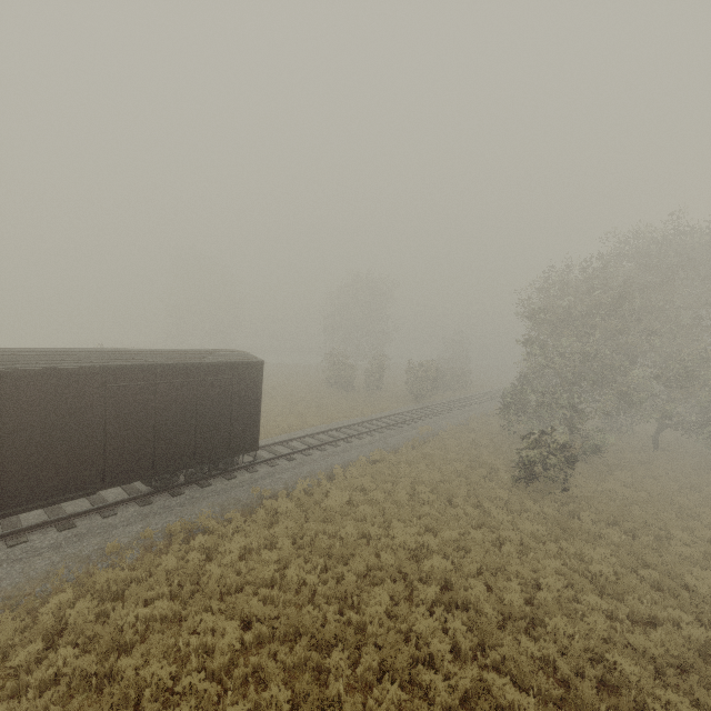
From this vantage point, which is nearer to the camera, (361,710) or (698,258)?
(361,710)

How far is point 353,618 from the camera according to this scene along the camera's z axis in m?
8.47

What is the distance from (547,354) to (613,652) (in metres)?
14.7

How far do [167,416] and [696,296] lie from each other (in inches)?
1071

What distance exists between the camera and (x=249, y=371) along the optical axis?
44.8 feet

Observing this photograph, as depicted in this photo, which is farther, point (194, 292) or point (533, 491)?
point (194, 292)

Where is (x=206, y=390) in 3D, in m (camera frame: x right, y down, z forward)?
(-5.20, 1.22, 12.38)

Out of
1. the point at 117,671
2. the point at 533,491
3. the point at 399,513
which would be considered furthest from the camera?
the point at 533,491

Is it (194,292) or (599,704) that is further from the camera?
(194,292)

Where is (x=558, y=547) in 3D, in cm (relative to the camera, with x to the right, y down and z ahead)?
(691, 653, 1211)

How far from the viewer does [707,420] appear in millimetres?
22391

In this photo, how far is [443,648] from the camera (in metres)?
7.60

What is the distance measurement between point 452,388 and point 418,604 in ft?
107

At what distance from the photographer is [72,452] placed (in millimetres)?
9625

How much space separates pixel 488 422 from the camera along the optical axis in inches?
1102

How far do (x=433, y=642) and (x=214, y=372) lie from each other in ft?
32.7

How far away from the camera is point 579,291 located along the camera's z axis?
23.0 m

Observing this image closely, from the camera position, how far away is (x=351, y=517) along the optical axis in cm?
1313

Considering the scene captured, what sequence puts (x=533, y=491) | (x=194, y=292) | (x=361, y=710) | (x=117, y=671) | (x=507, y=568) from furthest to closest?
1. (x=194, y=292)
2. (x=533, y=491)
3. (x=507, y=568)
4. (x=117, y=671)
5. (x=361, y=710)

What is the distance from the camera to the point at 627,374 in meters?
19.2

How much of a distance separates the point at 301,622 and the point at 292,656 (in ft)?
2.30

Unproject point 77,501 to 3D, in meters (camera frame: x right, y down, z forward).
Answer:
(-9.12, 4.79, 11.65)
